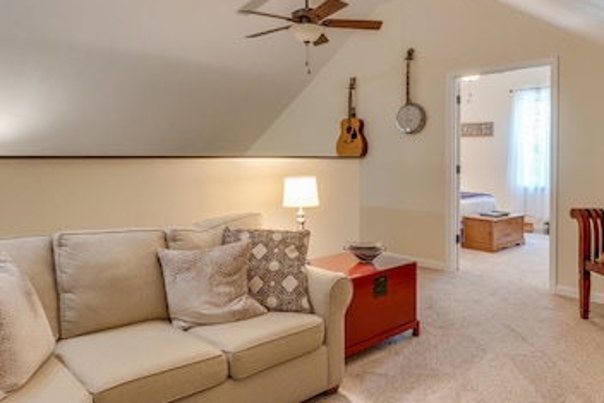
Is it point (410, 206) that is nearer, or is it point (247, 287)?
point (247, 287)

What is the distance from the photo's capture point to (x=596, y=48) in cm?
378

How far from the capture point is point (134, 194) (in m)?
3.30

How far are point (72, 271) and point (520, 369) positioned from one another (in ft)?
8.02

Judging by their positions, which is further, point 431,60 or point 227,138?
point 227,138

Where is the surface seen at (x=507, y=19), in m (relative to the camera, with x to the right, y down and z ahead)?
(1.84, -1.65, 4.21)

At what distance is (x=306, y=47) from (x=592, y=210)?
294cm

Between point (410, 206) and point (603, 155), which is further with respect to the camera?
point (410, 206)

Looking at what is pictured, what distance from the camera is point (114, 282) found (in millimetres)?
2143

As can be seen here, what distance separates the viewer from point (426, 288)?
4.33 metres

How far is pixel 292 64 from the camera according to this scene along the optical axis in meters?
5.21

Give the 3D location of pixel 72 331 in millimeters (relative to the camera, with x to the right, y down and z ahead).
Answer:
(-1009, 566, 2041)

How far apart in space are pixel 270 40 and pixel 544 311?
3.37 meters

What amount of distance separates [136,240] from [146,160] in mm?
1211

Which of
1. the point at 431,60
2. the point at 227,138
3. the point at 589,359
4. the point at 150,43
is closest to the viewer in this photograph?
the point at 589,359

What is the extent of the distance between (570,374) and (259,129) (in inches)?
173

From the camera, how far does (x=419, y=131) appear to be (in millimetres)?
4941

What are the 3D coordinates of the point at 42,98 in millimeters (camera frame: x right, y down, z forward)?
(-2202, -875, 3764)

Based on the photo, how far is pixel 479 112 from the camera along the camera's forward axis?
7.53 metres

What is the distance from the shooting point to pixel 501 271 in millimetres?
4868

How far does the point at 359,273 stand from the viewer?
2.86 metres

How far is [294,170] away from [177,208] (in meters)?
1.19

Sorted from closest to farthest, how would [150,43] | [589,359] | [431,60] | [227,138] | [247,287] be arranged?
[247,287], [589,359], [150,43], [431,60], [227,138]
